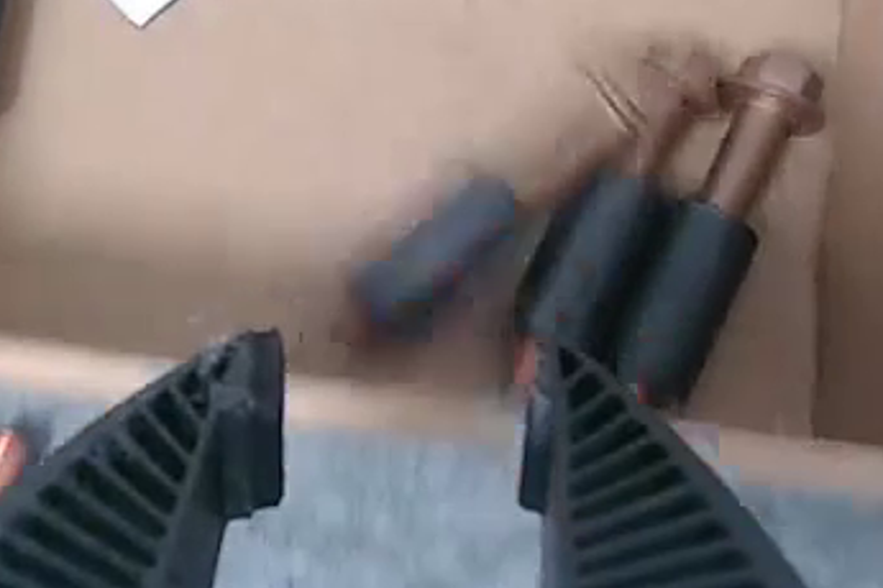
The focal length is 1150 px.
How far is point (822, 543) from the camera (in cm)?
21.5
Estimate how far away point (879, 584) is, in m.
0.213
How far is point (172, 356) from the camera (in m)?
0.224
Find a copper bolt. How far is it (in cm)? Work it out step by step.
Position in the image: (774, 95)
Opposite edges: (703, 185), (808, 62)
Span in the image = √((808 - 703)² + (185 - 62)²) = 162 px
Physical span ≈ 3.0 cm
Distance from the camera = focal length × physical span / span in the image = 1150 × 3.0 / 162 = 21.3 cm
